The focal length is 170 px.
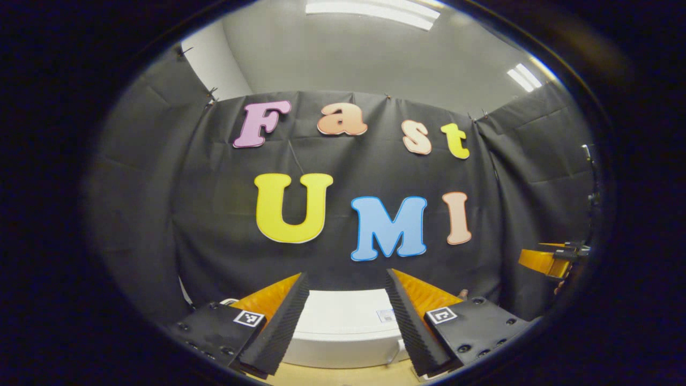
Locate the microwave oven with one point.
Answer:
(349, 327)

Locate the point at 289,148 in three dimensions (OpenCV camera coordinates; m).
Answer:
(-0.256, -0.263, 0.755)

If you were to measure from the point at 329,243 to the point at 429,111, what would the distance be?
3.598ft

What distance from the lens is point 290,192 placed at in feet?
2.322

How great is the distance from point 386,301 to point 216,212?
78.7 cm

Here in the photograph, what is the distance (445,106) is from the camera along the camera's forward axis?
1738 millimetres

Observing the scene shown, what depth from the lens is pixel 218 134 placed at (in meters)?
0.708

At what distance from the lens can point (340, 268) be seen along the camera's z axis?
662 millimetres

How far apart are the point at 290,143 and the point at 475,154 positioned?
1161 millimetres

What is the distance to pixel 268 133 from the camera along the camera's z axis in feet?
2.490

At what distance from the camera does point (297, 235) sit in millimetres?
663

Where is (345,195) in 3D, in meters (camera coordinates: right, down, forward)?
(0.010, -0.006, 0.736)

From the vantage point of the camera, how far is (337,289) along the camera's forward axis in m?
0.638

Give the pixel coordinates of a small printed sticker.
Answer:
[386,315]

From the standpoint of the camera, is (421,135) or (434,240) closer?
(434,240)

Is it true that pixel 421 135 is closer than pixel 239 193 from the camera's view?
No

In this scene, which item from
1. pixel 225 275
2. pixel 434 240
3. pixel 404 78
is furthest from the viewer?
pixel 404 78

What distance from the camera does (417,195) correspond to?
76.8 cm

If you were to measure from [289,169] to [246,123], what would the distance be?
43.2 centimetres
